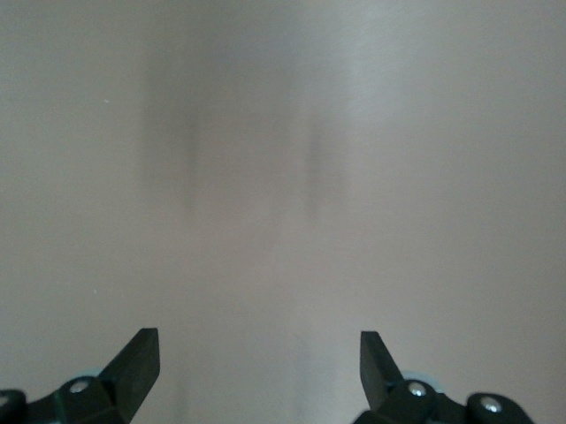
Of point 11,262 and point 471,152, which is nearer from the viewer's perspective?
point 471,152

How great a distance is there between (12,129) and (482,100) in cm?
38.5

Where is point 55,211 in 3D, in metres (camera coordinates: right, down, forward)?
(-0.193, -0.002, 0.285)

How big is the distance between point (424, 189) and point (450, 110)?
65 mm

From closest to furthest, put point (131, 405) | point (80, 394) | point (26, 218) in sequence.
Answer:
point (80, 394) < point (131, 405) < point (26, 218)

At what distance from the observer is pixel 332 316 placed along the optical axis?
0.275m

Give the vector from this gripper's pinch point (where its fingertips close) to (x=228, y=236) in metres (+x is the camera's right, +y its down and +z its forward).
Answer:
(-0.035, -0.041, 0.114)

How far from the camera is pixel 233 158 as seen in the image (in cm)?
27.6

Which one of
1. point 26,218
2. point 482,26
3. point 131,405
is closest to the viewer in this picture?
point 131,405

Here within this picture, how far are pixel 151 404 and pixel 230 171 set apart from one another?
0.205 m

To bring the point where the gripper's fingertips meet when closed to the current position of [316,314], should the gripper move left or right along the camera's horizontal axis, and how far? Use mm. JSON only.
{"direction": "right", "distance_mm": 36}

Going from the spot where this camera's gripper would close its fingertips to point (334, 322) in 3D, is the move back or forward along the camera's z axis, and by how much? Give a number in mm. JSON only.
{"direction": "forward", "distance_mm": 111}

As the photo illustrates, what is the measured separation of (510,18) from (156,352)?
1.097ft

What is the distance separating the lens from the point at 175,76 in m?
0.277

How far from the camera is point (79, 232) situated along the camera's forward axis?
0.932 ft

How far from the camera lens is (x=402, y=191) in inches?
10.65

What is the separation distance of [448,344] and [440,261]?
0.068 m

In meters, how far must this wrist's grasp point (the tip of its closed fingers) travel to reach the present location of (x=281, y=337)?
0.121

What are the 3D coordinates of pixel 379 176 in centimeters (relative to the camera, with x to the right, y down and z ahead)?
(7.5, -2.9, 27.1)

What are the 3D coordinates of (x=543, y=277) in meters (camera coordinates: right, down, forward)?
(0.203, 0.051, 0.266)

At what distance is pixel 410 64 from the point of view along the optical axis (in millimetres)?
268

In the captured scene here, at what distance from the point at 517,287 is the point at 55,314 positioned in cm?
37.9

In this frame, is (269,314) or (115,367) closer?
(115,367)

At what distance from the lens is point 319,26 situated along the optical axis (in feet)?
0.889

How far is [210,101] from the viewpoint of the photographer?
0.276m

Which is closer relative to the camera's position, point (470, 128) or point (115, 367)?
point (115, 367)

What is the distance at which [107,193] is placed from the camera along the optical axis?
282 mm
